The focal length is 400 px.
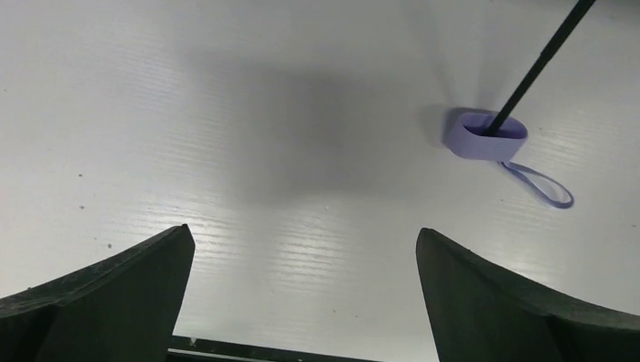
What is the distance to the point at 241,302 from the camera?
0.299 meters

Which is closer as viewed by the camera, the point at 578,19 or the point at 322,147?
the point at 578,19

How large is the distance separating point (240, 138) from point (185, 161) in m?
0.043

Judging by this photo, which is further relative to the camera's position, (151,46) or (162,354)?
(151,46)

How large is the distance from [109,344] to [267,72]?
227mm

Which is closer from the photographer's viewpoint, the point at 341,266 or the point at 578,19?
the point at 578,19

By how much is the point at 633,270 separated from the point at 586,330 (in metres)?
0.361

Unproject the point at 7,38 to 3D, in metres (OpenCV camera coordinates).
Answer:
(-0.211, -0.096, 0.266)

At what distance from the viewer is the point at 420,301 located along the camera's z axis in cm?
31.4

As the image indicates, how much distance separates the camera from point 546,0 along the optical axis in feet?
0.989

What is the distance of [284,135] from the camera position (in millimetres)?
291

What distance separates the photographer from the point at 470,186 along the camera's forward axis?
1.013ft

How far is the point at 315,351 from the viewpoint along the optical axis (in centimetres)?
30.9

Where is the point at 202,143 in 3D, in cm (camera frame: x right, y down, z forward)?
(-8.5, -2.7, 28.5)

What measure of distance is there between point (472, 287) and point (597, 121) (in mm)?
296

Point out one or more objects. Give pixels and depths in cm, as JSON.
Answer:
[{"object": "handle", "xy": [485, 137], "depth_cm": 27.4}]

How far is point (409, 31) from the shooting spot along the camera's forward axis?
11.55 inches

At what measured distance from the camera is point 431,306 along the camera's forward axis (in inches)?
5.11
